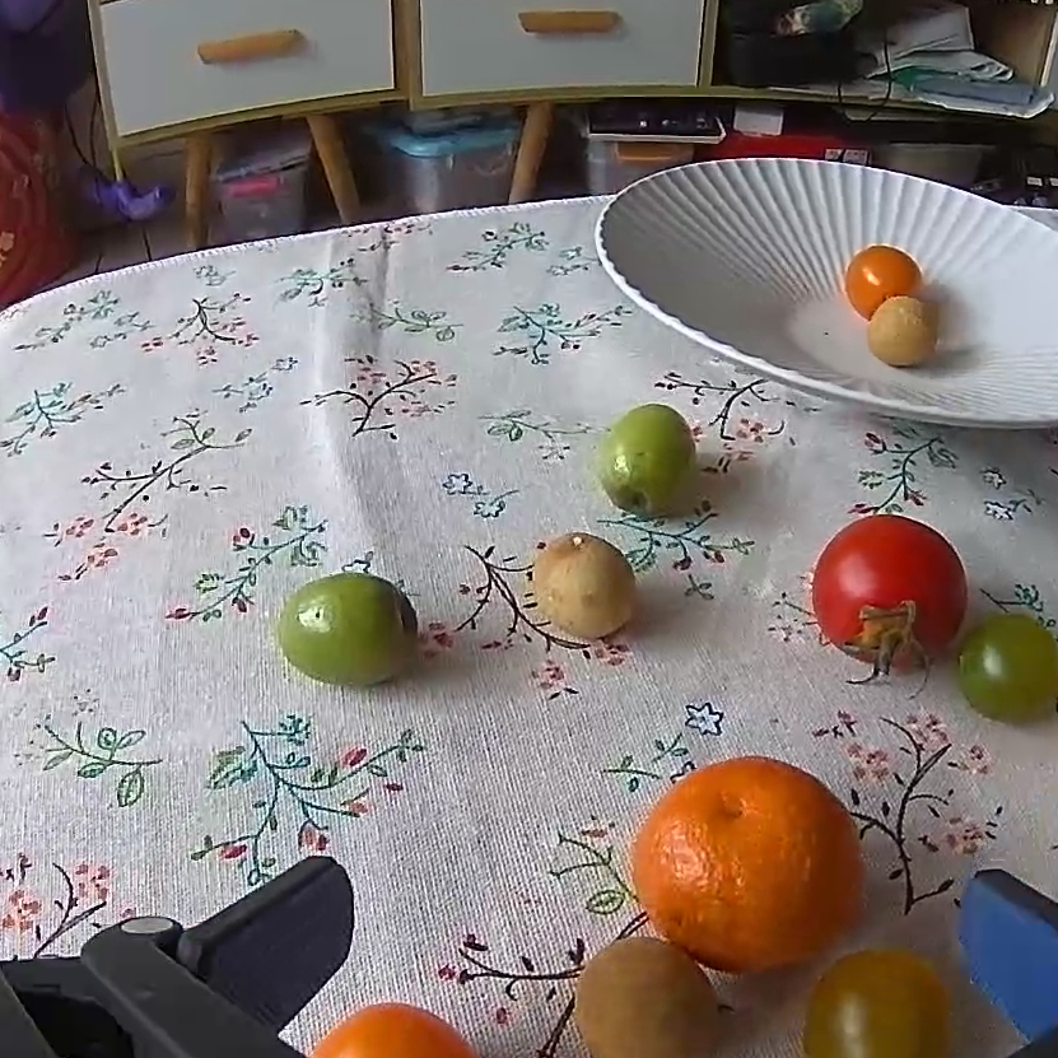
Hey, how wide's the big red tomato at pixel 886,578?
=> 0.038 m.
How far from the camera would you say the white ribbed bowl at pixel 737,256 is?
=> 0.345 m.
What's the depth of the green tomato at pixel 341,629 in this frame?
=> 0.208 m.
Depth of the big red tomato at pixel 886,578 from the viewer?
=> 0.217 m.
